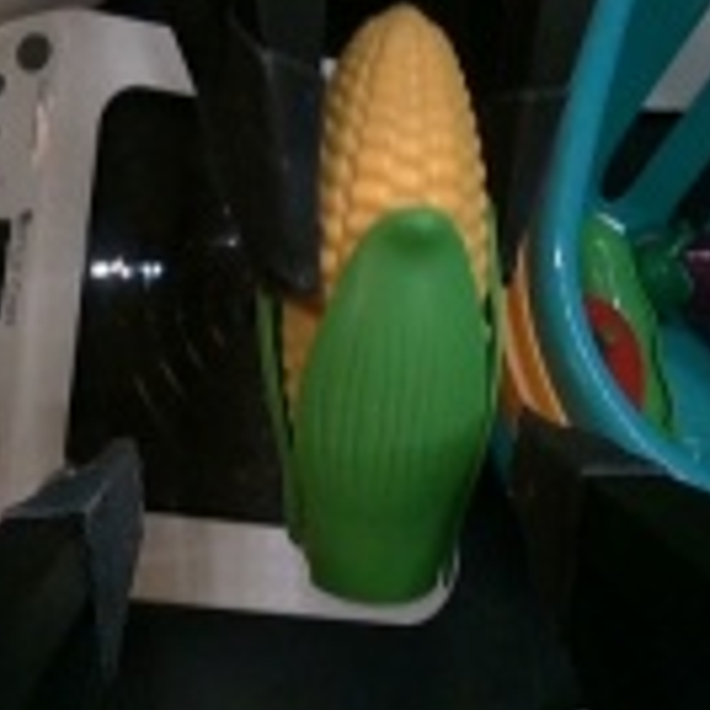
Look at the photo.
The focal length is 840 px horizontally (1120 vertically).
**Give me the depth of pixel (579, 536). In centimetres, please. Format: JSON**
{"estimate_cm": 12.4}

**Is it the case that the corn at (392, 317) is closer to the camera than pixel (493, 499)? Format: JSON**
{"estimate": true}

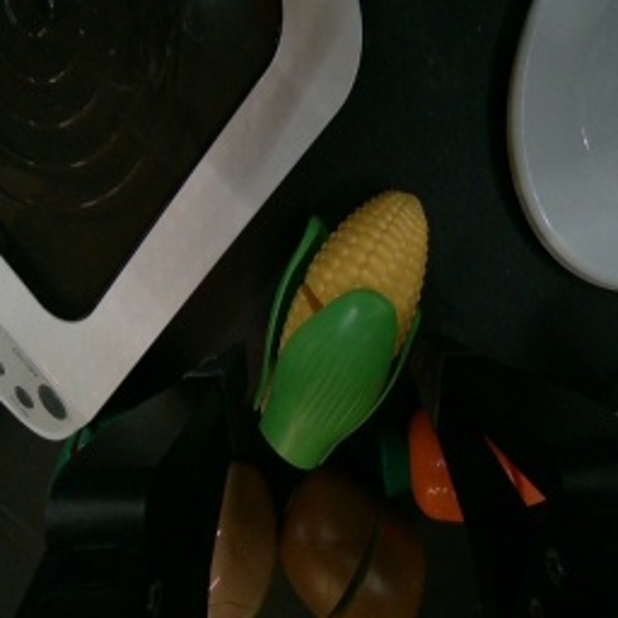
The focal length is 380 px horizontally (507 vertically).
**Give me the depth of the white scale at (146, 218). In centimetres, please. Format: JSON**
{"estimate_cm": 13.1}

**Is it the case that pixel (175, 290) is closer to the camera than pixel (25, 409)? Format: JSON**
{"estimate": true}

